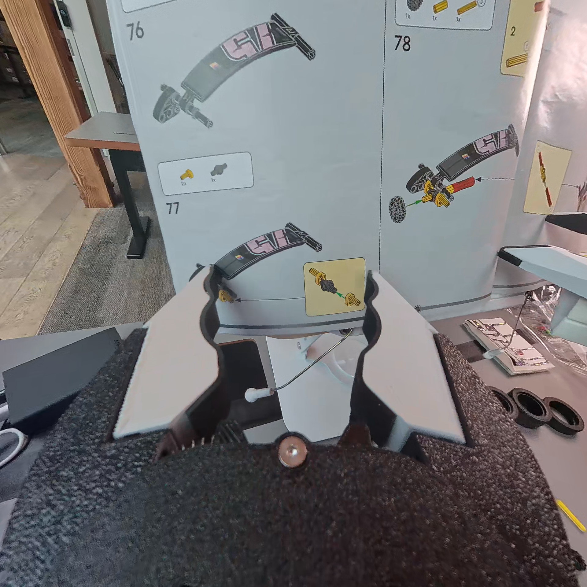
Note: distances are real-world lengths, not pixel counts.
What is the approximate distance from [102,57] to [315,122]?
355.2 centimetres

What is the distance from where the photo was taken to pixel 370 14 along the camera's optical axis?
118 mm

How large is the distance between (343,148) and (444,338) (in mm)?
108

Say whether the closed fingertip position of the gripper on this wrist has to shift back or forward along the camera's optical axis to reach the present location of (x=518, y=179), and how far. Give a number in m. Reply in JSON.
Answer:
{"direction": "forward", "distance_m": 0.031}

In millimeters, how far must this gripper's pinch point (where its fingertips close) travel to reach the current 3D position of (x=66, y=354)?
288

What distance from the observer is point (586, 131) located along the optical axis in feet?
0.649

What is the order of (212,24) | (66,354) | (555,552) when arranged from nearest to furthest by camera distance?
(555,552), (212,24), (66,354)

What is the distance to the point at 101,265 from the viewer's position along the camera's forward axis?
145.0 centimetres

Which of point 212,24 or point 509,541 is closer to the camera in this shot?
point 509,541

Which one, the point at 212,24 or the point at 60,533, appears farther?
the point at 212,24

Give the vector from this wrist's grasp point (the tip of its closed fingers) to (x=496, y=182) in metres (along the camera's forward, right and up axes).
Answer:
(0.005, 0.129, 0.057)

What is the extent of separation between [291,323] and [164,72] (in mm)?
140

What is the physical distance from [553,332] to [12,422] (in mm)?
444

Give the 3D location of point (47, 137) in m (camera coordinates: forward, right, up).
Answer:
(3.040, -3.036, 1.923)

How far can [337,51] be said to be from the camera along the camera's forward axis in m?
0.120

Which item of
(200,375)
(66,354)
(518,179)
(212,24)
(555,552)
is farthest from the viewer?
(66,354)

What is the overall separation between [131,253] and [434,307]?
1772 millimetres

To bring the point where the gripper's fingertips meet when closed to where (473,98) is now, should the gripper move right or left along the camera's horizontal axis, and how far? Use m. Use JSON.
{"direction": "right", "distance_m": 0.101}

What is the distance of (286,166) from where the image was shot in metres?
0.130

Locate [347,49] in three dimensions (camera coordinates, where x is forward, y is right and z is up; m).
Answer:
(0.120, 0.026, 0.119)

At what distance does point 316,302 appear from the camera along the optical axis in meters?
0.151

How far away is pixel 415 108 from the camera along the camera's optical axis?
13.4 centimetres

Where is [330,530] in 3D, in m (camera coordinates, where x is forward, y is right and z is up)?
(0.042, 0.006, -0.040)

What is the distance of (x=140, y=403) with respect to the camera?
0.065m

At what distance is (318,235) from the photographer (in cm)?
14.1

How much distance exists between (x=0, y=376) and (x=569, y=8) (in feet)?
1.933

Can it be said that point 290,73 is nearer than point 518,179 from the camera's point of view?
Yes
